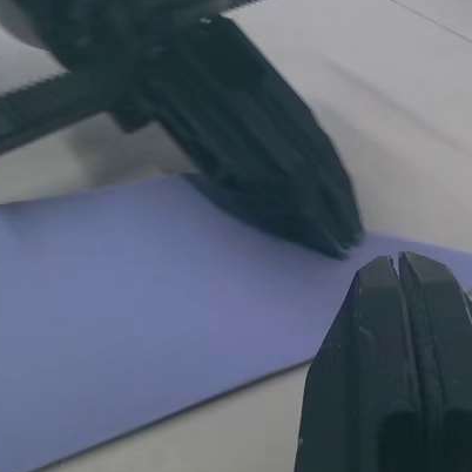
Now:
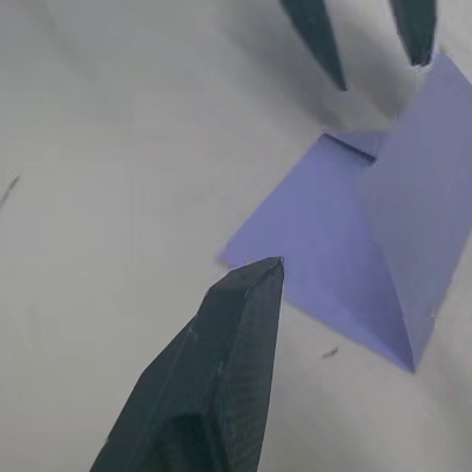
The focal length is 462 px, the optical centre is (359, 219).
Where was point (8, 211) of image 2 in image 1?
out of view
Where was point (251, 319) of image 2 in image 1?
on the gripper
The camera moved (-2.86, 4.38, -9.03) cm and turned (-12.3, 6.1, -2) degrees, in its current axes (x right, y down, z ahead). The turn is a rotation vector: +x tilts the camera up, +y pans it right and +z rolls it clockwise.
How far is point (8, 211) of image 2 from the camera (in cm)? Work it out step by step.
Same point in image 1: out of view, so can't triangulate
Estimated depth ≈ 14.8 cm
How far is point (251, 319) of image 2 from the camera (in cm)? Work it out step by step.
Same point in image 1: it moves with the camera, so can't triangulate
Estimated depth ≈ 7.7 cm
